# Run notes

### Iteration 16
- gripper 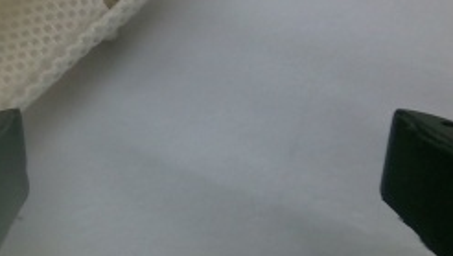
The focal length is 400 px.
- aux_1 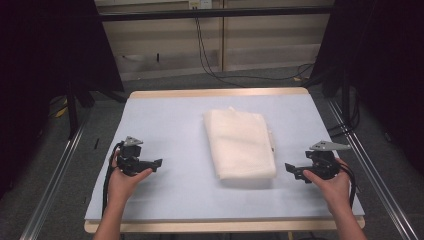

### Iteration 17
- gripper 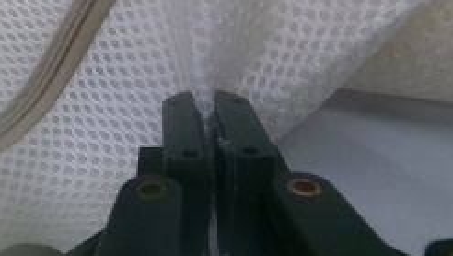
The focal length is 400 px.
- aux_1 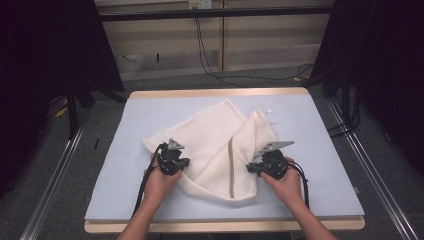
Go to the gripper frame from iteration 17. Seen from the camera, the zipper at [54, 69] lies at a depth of 5.2 in.
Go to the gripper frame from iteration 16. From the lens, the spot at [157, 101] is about 6.3 in away.
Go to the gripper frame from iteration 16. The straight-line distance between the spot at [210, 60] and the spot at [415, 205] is 4.1 in.
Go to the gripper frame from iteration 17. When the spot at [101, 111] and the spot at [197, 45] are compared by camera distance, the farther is the spot at [101, 111].
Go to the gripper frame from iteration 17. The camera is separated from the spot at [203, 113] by 4.1 in.
